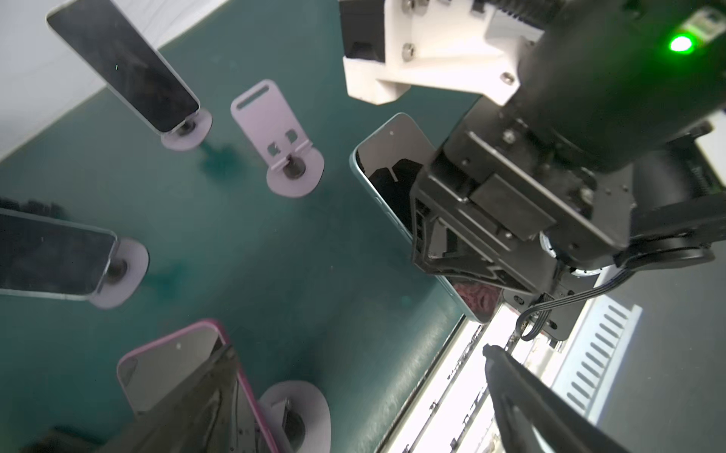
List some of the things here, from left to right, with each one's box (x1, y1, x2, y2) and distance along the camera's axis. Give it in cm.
- black smartphone: [47, 0, 200, 133]; 29.4 cm
- pink smartphone: [117, 319, 279, 453]; 16.8 cm
- pink phone stand: [230, 80, 324, 198]; 36.5 cm
- black smartphone: [350, 113, 597, 341]; 19.6 cm
- white slotted metal panel: [552, 296, 642, 423]; 24.6 cm

